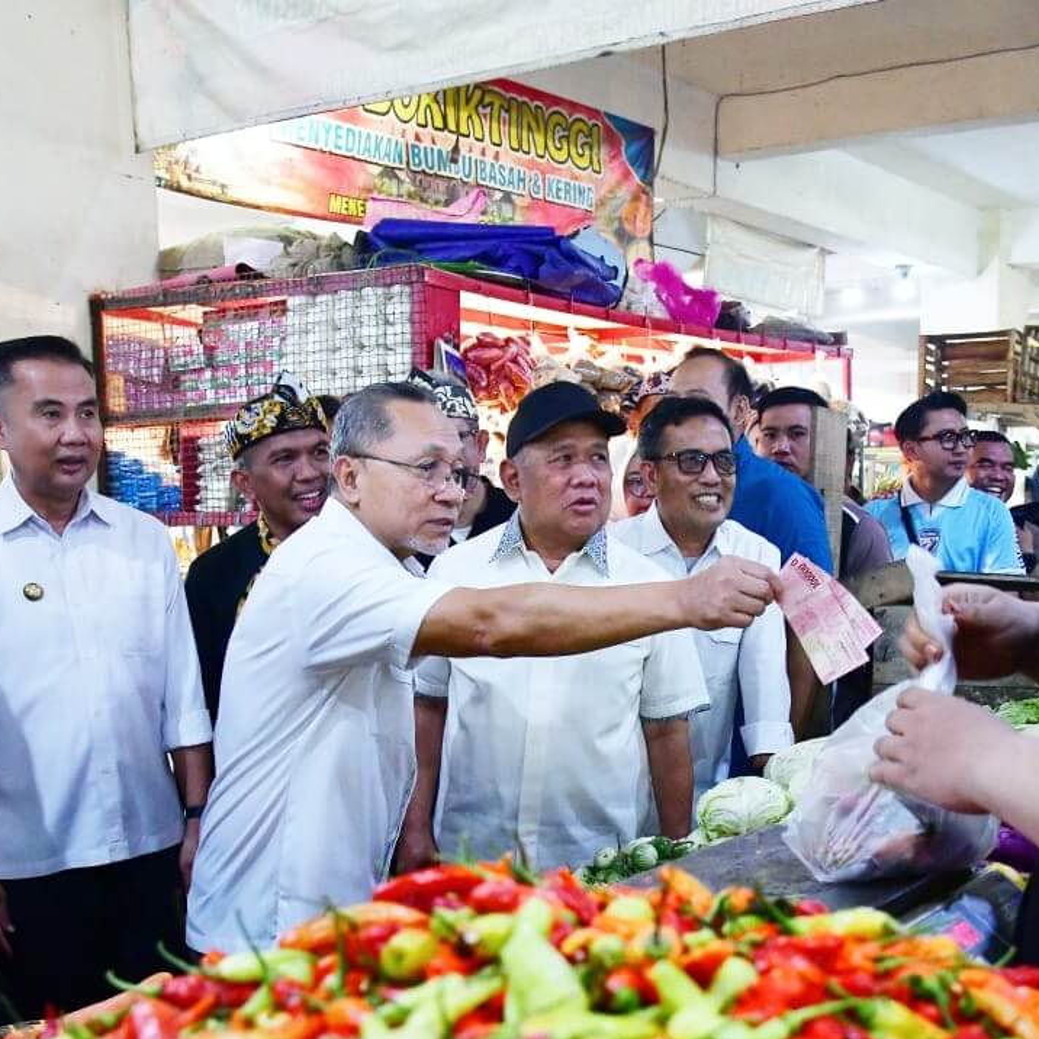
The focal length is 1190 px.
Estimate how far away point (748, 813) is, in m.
2.854
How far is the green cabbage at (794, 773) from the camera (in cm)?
314.1
